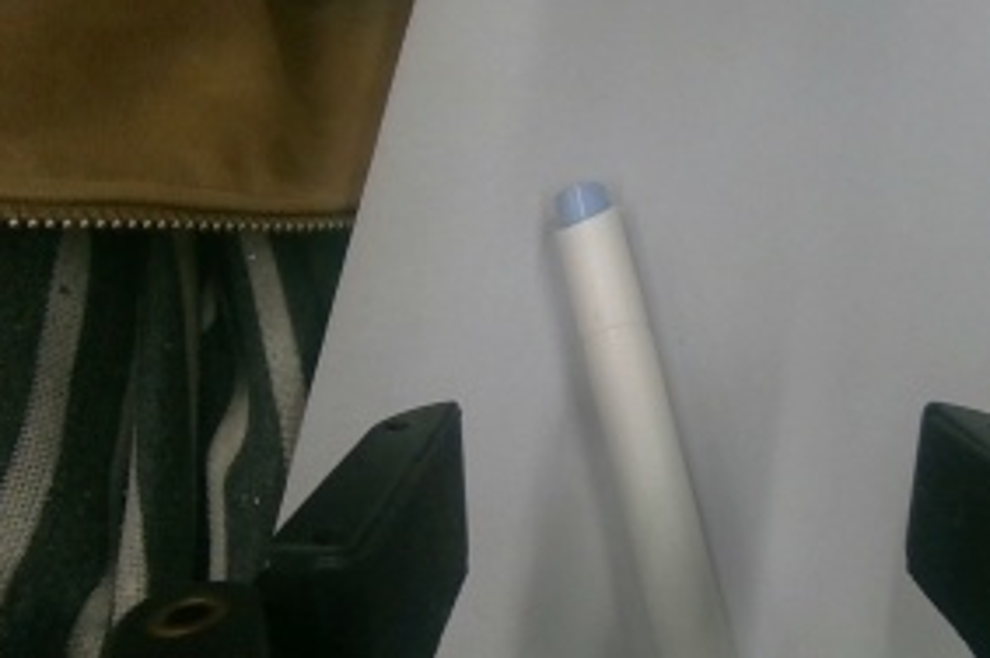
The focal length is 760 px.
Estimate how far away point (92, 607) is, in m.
0.16
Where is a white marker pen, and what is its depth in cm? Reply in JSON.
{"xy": [652, 477], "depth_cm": 13.1}
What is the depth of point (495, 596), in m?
0.14
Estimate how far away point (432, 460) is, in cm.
8.6
